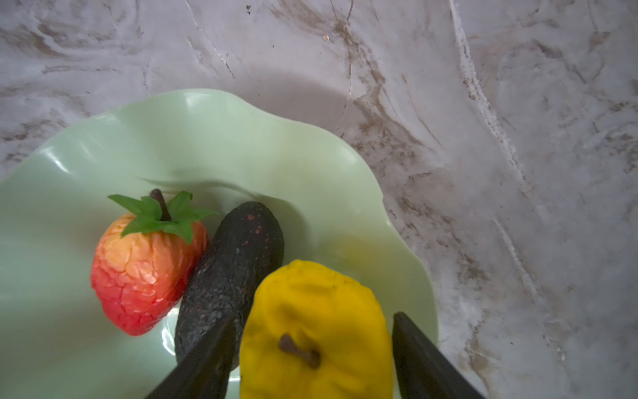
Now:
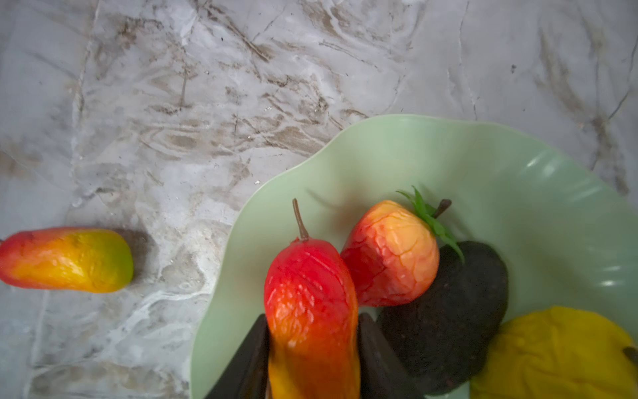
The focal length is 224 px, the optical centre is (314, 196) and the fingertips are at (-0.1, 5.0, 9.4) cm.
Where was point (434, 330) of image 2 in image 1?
[196, 314]
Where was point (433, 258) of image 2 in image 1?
[157, 254]
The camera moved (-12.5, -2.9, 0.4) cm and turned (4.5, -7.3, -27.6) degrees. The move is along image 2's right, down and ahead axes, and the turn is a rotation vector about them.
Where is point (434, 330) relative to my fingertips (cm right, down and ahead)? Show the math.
Match in image 1: (196, 314)
Lens distortion: small
Corrected for the turn = (196, 314) rotated by (-4.5, 7.3, 27.6) degrees = (184, 267)
Disparity in x = 184 − 434 = -250 px
Pixels from centre = 184 − 314 = -130 px
Depth = (focal length × move right − pixels from centre × move ahead) / disparity = (224 × (-12.5) − (-130) × 0.4) / (-250) = (-2800 − (-52)) / (-250) = -2748 / (-250) = 11.0 cm
Right of the camera ≈ 5.9 cm
Down from the camera ≈ 6.2 cm
From the fingertips = (right, down, depth) − fingertips = (5.9, 6.2, 11.0) − (-0.1, 5.0, 9.4) = (6.0, 1.2, 1.6) cm
Between the fingers? no
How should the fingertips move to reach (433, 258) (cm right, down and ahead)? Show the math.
Match in image 1: (157, 254)
Lens distortion: small
Corrected for the turn = (157, 254) rotated by (-4.5, 7.3, 27.6) degrees = (182, 199)
Disparity in x = 182 − 433 = -251 px
Pixels from centre = 182 − 314 = -132 px
Depth = (focal length × move right − pixels from centre × move ahead) / disparity = (224 × (-12.5) − (-132) × 0.4) / (-251) = (-2800 − (-52.8)) / (-251) = -2747.2 / (-251) = 10.9 cm
Right of the camera ≈ 5.8 cm
Down from the camera ≈ 2.8 cm
From the fingertips = (right, down, depth) − fingertips = (5.8, 2.8, 10.9) − (-0.1, 5.0, 9.4) = (5.9, -2.2, 1.5) cm
Between the fingers? no
